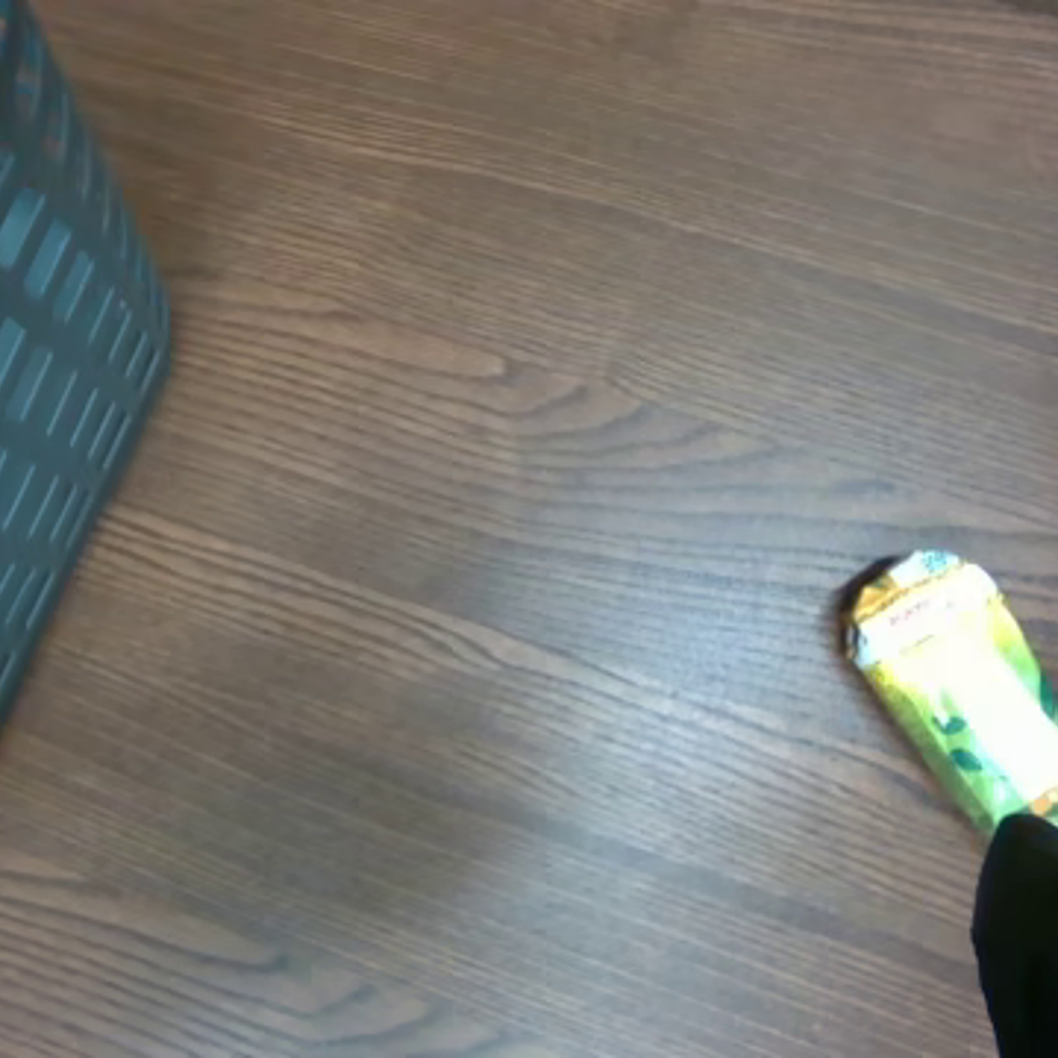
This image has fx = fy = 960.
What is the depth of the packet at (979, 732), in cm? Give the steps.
Real span ≈ 5.6 cm
Endpoints: (931, 769), (1044, 685)
Span in the image = √((1044 − 931)² + (769 − 685)²) = 141 px
Distance = focal length × real span / span in the image = 960 × 5.6 / 141 = 38.1 cm
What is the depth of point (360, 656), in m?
0.43
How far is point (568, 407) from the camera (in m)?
0.45
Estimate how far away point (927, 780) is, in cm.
41.6
